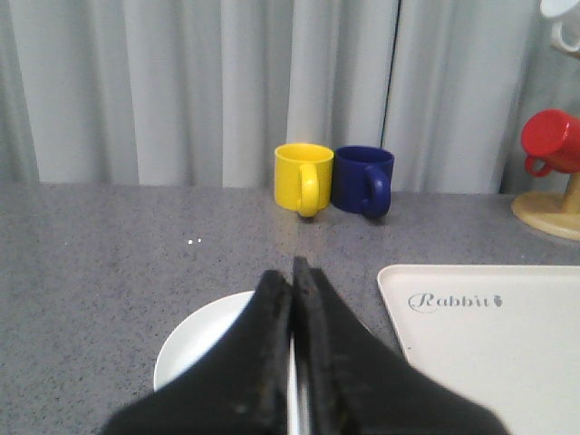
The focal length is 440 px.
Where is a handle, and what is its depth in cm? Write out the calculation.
Pixel: (309, 178)
Endpoints: (308, 164), (308, 217)
Size in the image = 217 - 164 = 53 px
Physical size: about 7.3 cm
Depth = focal length * physical size / size in the image = 440 * 7.3 / 53 = 60.6 cm
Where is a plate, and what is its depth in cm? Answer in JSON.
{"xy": [200, 331], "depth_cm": 40.2}
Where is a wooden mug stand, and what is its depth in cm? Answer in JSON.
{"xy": [550, 212], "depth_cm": 65.2}
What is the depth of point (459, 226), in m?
0.629
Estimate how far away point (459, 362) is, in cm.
38.4
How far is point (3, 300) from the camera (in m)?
0.446
